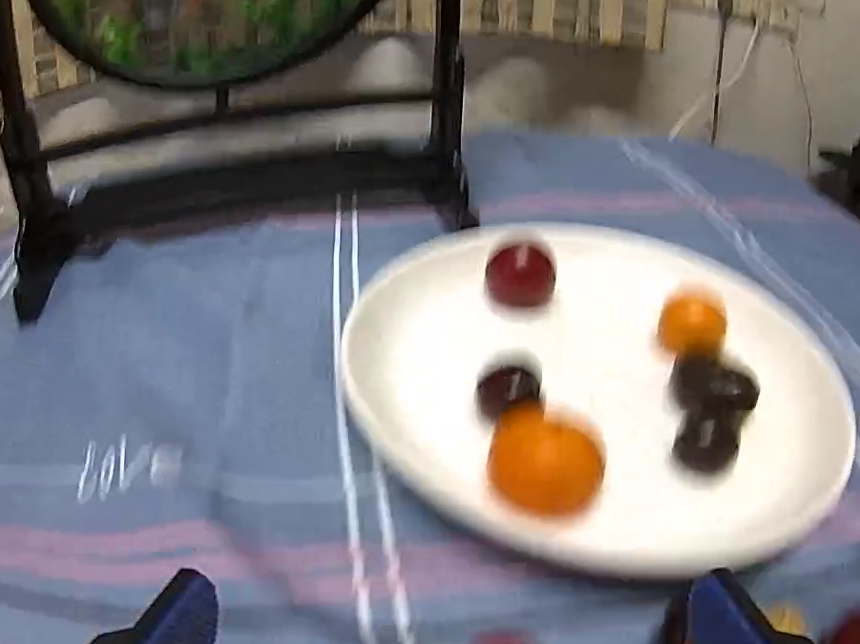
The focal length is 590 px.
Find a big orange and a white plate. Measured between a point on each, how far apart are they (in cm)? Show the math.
Big orange: at (543, 460), depth ≈ 20.9 cm
White plate: at (421, 335), depth ≈ 31.1 cm
Offset in the image plane ≈ 7.5 cm
Depth offset = 31.1 − 20.9 = 10.2 cm
Distance = √(offset in the image plane² + depth offset²) = √(7.5² + 10.2²) = 12.7 cm
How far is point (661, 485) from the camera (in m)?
0.244
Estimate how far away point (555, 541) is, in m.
0.185
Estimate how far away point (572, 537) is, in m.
0.218
